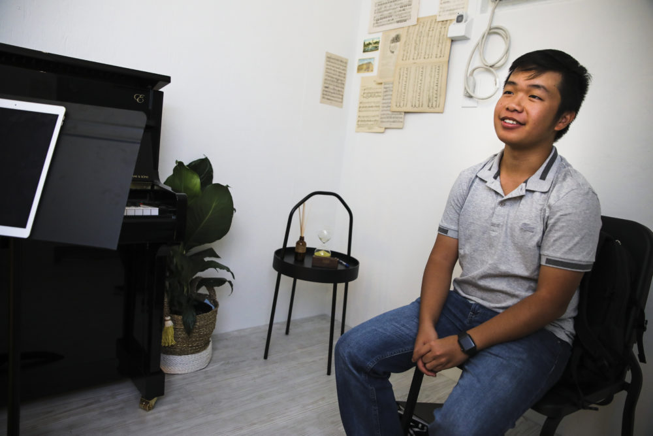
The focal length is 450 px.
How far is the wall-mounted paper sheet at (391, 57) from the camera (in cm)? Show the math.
Opposite edges: (394, 29), (381, 82)
Actual span ≈ 31.1 cm
Span in pixels = sqrt((394 - 381)^2 + (82 - 29)^2) = 55 px
Depth = focal length * actual span / span in pixels = 450 * 31.1 / 55 = 254.5 cm
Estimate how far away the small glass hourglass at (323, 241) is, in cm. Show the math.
Opposite edges: (322, 229), (322, 257)
Actual span ≈ 13.4 cm
Span in pixels = 257 - 229 = 28 px
Depth = focal length * actual span / span in pixels = 450 * 13.4 / 28 = 215.4 cm
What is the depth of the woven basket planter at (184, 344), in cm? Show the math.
Opposite edges: (208, 288), (202, 369)
Actual span ≈ 36.4 cm
Span in pixels = sqrt((208 - 202)^2 + (369 - 288)^2) = 81 px
Depth = focal length * actual span / span in pixels = 450 * 36.4 / 81 = 202.2 cm
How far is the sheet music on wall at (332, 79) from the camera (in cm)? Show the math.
Opposite edges: (337, 55), (331, 106)
Actual span ≈ 30.7 cm
Span in pixels = sqrt((337 - 331)^2 + (106 - 55)^2) = 51 px
Depth = focal length * actual span / span in pixels = 450 * 30.7 / 51 = 270.9 cm
